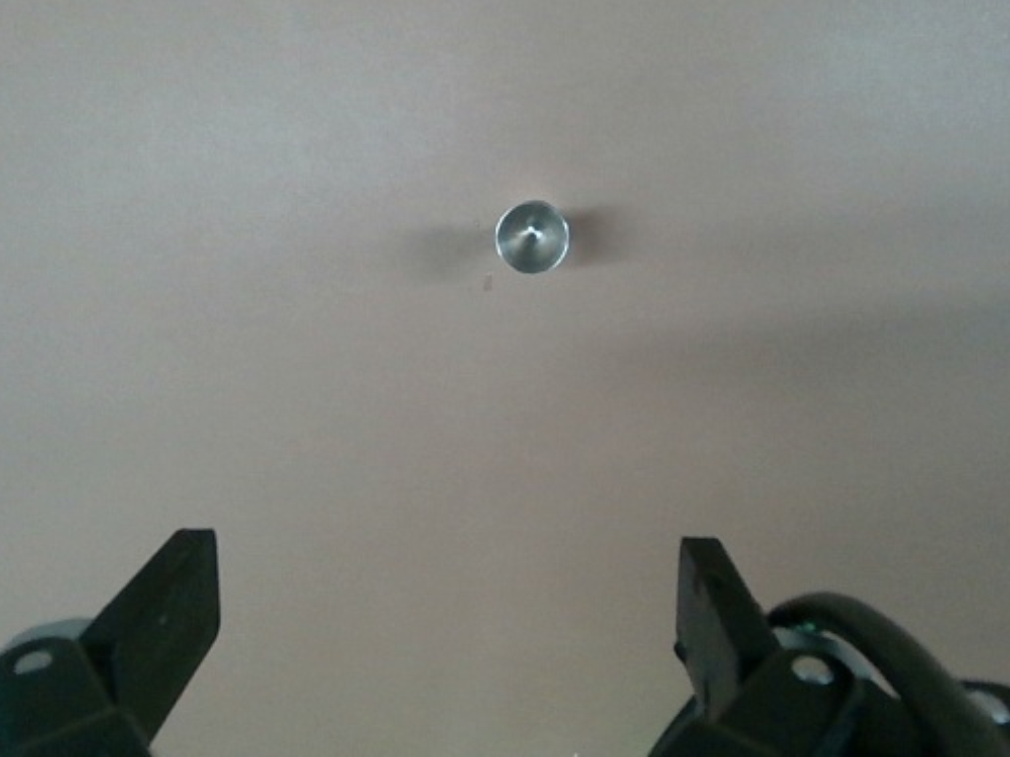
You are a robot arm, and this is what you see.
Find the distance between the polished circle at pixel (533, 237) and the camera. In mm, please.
About 525 mm
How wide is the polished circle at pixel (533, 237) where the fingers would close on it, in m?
About 0.051 m
